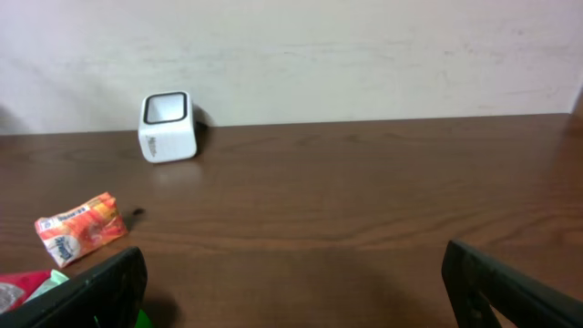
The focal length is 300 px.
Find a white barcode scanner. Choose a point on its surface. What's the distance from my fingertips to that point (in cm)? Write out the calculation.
Where the fingertips would meet: pixel (288, 271), depth ≈ 9.5 cm
White barcode scanner: pixel (167, 126), depth ≈ 47.2 cm
Ahead = object depth - fingertip depth = 47.2 - 9.5 = 37.7 cm
Right of the fingertips ≈ -19.5 cm
Down from the fingertips ≈ -9.3 cm
Straight-line distance = √(ahead² + right² + down²) = √(37.7² + (-19.5)² + (-9.3)²) = 43.5 cm
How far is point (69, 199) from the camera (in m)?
0.420
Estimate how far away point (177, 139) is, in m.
0.480
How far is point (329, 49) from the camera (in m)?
0.526
